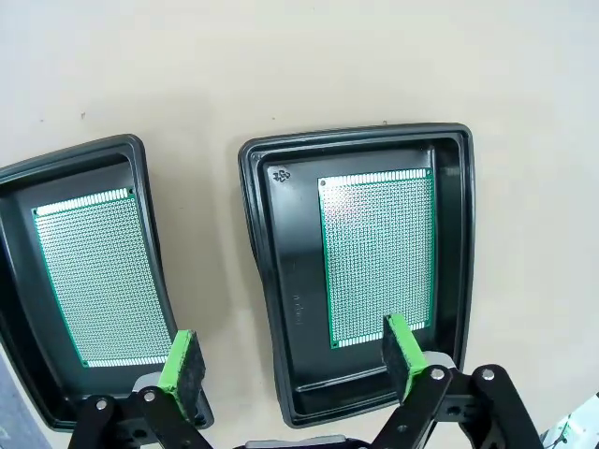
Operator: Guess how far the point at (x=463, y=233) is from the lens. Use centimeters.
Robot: The camera is separated from the point at (x=463, y=233) by 20 centimeters.
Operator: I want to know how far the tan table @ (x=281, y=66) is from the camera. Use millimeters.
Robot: The tan table @ (x=281, y=66) appears at a camera distance of 185 millimeters.
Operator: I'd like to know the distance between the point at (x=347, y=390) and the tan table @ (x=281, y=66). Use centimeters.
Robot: The segment joining the point at (x=347, y=390) and the tan table @ (x=281, y=66) has a length of 22 centimeters.
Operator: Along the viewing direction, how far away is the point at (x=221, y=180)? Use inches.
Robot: The point at (x=221, y=180) sits 8 inches from the camera.
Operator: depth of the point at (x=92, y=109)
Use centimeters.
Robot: Along the camera's viewing axis, the point at (x=92, y=109) is 17 centimeters out.
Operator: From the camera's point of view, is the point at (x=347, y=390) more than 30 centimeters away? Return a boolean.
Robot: false
